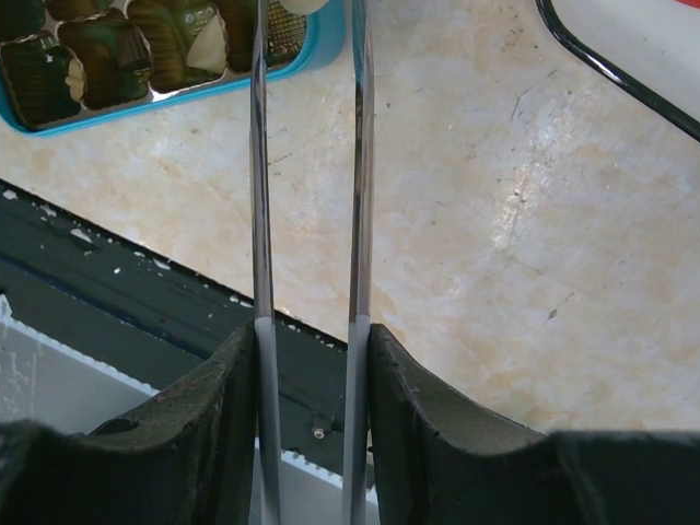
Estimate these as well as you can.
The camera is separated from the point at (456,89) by two hundred fifty-one millimetres.
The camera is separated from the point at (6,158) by three hundred twenty-five millimetres.
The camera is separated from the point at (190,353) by three hundred sixty-one millimetres.
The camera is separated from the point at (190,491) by sixty-two millimetres.
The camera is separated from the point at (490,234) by two hundred eighty-one millimetres.
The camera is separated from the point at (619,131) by two hundred forty-five millimetres.
